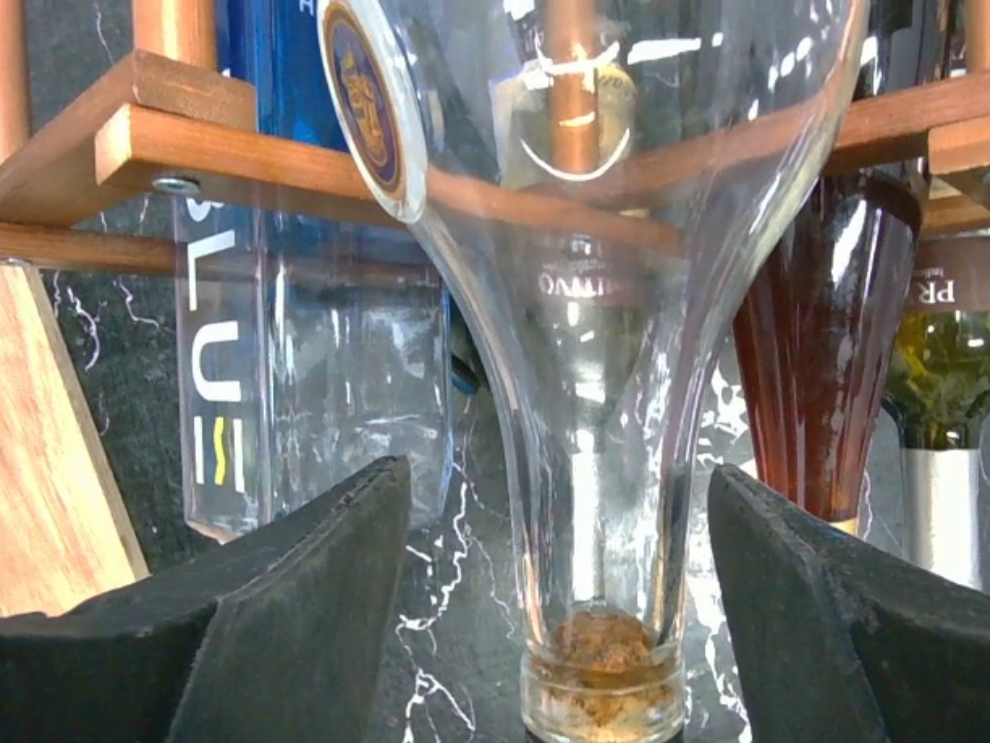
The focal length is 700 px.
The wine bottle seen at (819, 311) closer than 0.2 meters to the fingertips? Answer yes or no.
yes
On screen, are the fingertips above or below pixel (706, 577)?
In the photo, the fingertips are above pixel (706, 577).
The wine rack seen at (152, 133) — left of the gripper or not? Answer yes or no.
yes
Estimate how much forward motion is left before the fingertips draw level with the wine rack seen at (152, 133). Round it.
About 2 centimeters, forward only.
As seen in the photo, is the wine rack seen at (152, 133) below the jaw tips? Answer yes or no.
No.
